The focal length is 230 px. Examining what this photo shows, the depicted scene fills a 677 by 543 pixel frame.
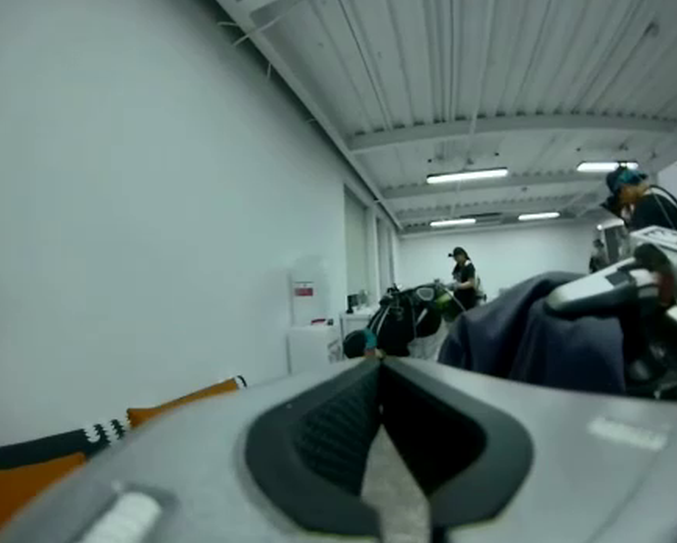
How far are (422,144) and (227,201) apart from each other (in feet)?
9.06

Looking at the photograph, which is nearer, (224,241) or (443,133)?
(224,241)

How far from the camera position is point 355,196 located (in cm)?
392.1

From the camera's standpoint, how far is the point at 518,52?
3.843 ft

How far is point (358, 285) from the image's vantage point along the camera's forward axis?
392.7 centimetres

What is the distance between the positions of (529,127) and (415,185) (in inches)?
96.41

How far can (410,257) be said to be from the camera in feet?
17.54

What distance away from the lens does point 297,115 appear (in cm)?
204.1

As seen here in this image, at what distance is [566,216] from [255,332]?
6500mm

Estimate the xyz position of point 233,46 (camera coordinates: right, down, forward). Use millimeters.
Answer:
(-811, -1569, 1196)

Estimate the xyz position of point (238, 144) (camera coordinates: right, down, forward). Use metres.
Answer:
(-0.675, -0.809, 1.371)

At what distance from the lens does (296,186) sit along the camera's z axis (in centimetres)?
202.1

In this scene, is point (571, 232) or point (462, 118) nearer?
point (462, 118)

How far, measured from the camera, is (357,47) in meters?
1.43

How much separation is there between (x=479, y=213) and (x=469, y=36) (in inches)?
156.98

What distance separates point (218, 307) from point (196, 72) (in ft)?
4.44

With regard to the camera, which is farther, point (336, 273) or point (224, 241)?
point (336, 273)

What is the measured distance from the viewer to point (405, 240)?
212.65 inches

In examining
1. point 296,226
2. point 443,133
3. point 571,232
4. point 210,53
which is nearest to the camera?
point 210,53

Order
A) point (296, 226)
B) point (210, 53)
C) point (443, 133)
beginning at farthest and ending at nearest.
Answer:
1. point (443, 133)
2. point (296, 226)
3. point (210, 53)

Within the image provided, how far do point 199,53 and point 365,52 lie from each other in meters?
1.30

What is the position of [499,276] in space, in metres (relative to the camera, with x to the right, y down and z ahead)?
(3.589, 0.181, 4.589)

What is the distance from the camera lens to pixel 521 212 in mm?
4138
